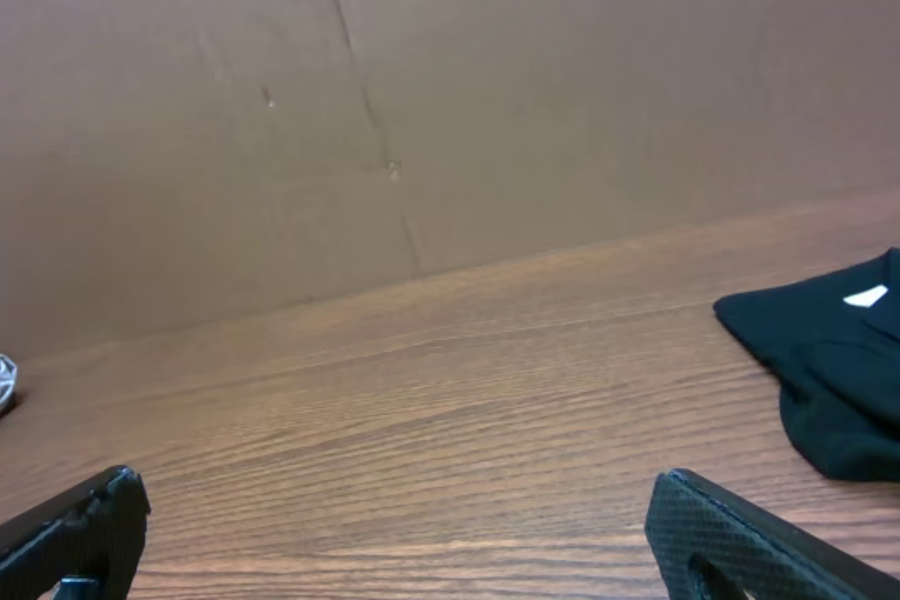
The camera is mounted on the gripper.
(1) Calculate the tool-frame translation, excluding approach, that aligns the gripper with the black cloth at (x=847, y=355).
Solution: right 10.5 inches / down 3.6 inches
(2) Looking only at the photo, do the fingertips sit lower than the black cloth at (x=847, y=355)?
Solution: yes
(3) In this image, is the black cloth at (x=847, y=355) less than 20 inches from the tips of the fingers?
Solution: yes
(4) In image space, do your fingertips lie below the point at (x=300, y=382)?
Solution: yes
